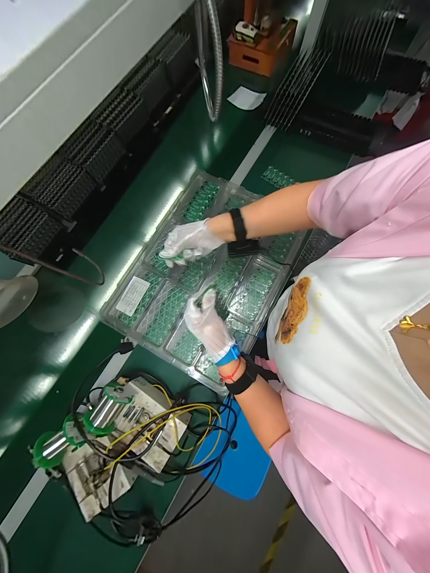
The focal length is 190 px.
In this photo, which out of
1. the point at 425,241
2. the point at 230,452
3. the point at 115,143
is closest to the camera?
the point at 425,241

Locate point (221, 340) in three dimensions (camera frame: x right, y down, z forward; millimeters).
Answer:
(12, 92, 321)

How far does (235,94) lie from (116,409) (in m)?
1.191

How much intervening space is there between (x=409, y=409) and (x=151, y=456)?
518mm

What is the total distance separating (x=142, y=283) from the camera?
546 millimetres

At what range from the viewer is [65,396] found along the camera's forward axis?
0.580m

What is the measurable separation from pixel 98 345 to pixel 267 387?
571mm

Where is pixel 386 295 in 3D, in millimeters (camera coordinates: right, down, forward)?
(161, 8, 177)

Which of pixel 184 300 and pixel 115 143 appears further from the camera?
pixel 115 143

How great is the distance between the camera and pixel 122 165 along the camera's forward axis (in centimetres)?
71.5

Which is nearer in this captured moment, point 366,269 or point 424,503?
point 424,503

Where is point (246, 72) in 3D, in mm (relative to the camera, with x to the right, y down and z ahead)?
(141, -957, 841)

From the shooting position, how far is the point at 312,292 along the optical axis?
24.2 cm

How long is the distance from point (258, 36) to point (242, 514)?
268.6cm

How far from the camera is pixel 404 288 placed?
165 millimetres

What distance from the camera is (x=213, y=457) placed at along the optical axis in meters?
0.518

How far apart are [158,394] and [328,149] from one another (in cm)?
101.1

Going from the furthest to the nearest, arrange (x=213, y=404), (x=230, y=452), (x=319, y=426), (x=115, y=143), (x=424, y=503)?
(x=230, y=452)
(x=115, y=143)
(x=213, y=404)
(x=319, y=426)
(x=424, y=503)

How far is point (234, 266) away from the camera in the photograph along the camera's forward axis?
56.6cm

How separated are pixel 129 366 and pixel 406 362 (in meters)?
0.566

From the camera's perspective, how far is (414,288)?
159mm

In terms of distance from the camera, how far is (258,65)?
0.829 metres

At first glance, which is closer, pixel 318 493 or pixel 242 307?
pixel 318 493
